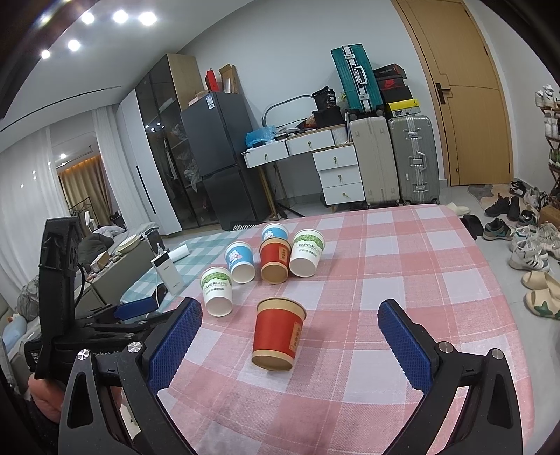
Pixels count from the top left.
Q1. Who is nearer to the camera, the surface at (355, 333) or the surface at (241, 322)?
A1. surface at (355, 333)

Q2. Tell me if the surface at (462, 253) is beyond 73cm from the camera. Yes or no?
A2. No.

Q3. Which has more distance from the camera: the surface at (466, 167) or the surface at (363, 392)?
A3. surface at (466, 167)

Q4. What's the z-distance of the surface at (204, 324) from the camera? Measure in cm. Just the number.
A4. 38.2

